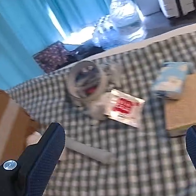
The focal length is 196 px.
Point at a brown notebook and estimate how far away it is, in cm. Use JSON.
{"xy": [189, 111], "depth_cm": 29.7}
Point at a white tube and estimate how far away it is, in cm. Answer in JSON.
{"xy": [91, 151], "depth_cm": 34.1}
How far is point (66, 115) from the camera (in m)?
0.435
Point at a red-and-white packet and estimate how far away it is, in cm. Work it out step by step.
Location: (124, 107)
Opposite edges: (105, 101), (141, 114)
Size in pixels = sqrt((141 - 105)^2 + (114 - 101)^2) = 38 px
Actual size: about 7.3 cm
Depth = focal length * actual size / size in pixels = 196 * 7.3 / 38 = 37.7 cm
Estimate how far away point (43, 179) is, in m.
0.077
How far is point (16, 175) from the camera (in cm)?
6.5
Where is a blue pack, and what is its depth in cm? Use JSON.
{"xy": [171, 80], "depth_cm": 32.8}
